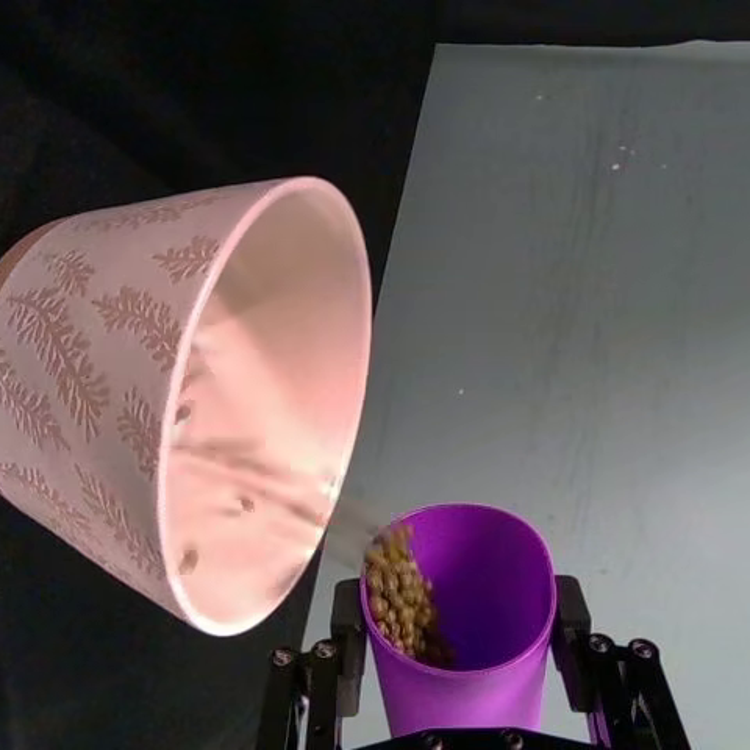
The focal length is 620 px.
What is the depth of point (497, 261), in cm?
78.5
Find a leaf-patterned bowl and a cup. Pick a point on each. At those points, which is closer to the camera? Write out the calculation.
Leaf-patterned bowl: at (160, 363), depth ≈ 12.4 cm
Cup: at (486, 563), depth ≈ 17.0 cm
Comparison: 12.4 < 17.0
Answer: leaf-patterned bowl
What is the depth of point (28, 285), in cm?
15.1
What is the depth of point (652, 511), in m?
0.710
